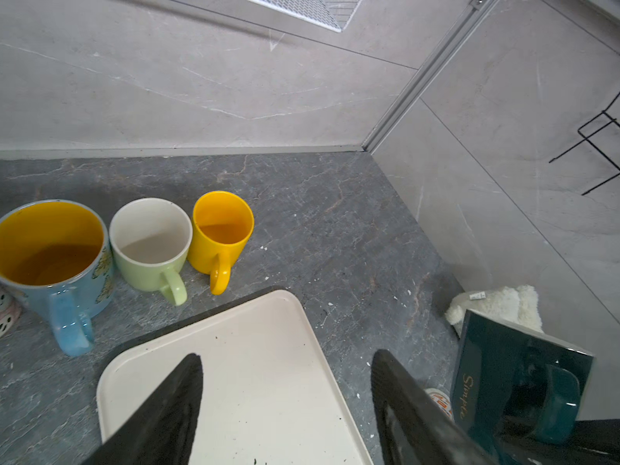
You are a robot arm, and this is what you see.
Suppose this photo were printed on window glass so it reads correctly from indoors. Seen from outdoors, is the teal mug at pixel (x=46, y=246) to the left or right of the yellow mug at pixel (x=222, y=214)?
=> right
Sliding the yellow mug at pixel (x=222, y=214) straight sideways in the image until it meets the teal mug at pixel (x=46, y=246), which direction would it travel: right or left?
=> left
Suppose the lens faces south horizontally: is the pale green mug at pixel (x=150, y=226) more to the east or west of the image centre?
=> east
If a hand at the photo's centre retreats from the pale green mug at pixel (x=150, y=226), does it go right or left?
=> right
